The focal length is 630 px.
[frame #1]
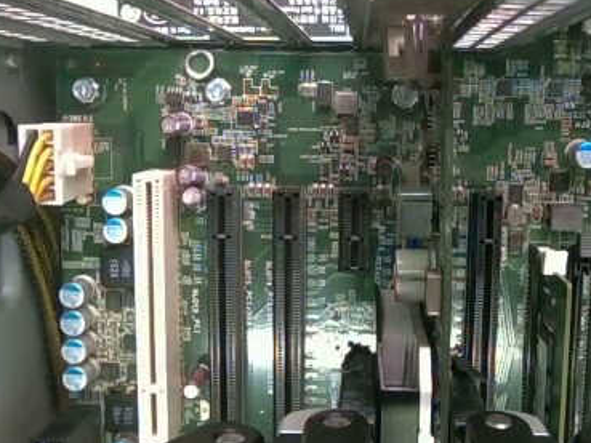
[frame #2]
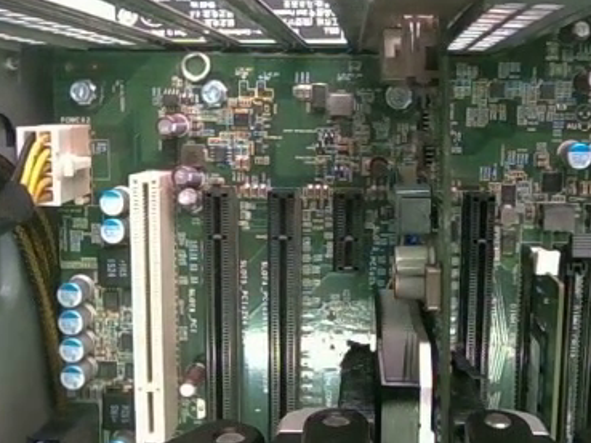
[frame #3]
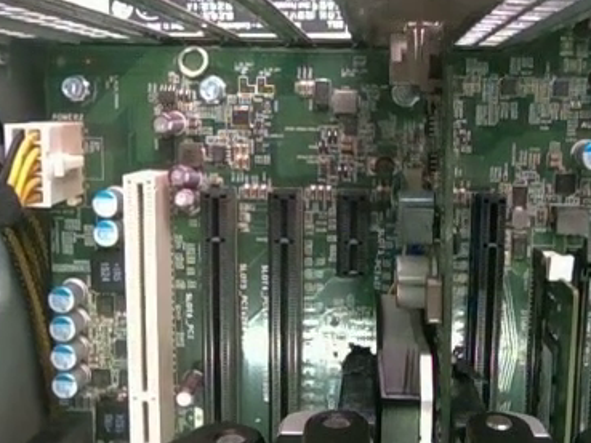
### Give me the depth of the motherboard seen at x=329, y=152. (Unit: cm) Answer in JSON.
{"answer_cm": 19.1}

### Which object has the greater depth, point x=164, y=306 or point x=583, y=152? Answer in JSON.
{"answer": "point x=164, y=306"}

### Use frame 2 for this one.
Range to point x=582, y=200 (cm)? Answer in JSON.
{"answer_cm": 19.2}

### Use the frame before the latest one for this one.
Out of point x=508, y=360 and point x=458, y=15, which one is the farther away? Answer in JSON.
{"answer": "point x=508, y=360"}

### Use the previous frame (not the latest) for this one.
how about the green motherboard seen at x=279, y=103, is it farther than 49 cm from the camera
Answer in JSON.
{"answer": false}

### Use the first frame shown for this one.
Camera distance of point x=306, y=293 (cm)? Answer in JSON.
{"answer_cm": 20.6}

